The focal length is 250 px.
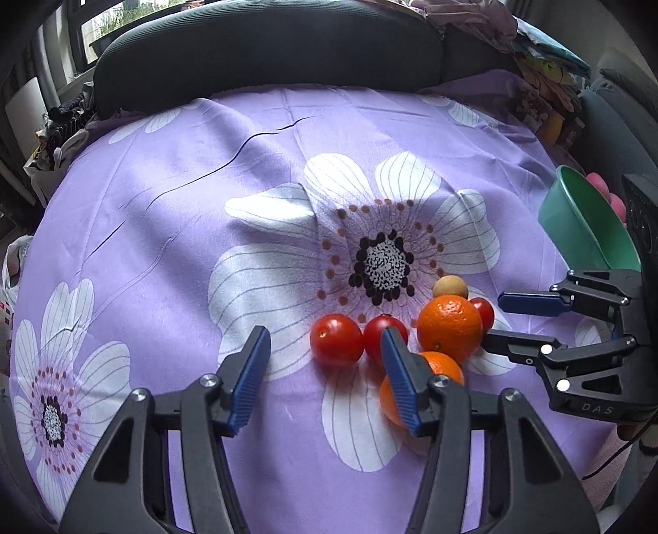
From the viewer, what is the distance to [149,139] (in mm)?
243

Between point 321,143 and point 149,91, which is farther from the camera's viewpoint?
point 149,91

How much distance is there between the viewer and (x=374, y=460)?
0.103 m

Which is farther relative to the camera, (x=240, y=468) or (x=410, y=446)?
(x=410, y=446)

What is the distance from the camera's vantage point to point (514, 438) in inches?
1.73

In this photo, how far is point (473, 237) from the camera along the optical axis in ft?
0.592

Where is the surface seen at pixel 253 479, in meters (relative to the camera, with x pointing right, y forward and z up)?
(-0.036, 0.084, -0.099)

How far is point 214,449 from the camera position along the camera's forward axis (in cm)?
4.6

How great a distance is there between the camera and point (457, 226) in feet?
0.592

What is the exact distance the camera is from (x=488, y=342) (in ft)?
0.445

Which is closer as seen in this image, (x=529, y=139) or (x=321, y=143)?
(x=321, y=143)

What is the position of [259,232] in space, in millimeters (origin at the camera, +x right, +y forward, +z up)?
(-44, 152, 23)

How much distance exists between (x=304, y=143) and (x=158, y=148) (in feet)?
0.602

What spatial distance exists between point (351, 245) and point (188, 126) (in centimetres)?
28.2

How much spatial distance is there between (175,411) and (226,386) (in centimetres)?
2.0

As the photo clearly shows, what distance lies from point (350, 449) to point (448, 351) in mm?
75

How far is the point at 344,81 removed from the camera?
0.379 meters

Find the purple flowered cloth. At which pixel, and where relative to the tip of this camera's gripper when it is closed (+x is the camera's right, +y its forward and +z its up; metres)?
(173,230), offset (-0.113, 0.026, 0.062)
